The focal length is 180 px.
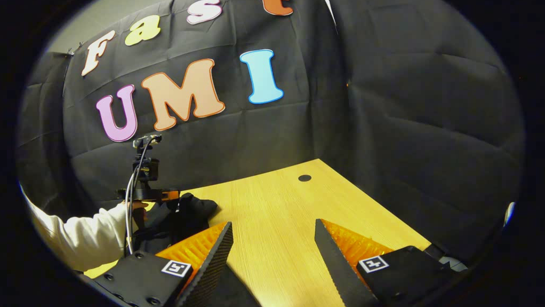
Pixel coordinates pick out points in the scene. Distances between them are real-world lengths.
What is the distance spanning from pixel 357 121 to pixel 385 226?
74.1cm

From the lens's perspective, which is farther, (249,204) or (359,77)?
(359,77)

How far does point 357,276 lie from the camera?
0.059 meters

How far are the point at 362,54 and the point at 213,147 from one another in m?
0.964

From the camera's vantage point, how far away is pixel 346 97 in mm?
915

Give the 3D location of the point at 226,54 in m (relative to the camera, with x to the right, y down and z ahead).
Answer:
(-0.209, -0.535, 0.694)

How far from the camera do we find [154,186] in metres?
0.756

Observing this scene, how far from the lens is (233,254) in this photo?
14.26 inches

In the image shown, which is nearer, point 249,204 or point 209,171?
point 249,204

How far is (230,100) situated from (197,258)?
774 mm

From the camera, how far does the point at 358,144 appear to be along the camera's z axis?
97.2 cm

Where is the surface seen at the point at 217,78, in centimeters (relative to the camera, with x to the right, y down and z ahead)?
(-24.5, -39.3, 71.6)

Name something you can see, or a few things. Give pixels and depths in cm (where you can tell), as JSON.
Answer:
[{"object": "garment", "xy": [191, 210], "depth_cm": 53.0}, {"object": "white sleeve", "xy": [85, 236]}]

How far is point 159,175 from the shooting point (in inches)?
29.67

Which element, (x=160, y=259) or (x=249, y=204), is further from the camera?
(x=249, y=204)

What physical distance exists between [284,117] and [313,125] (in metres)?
0.167

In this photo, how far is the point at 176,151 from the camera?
74.9cm

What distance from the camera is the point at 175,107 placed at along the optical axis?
2.282 feet
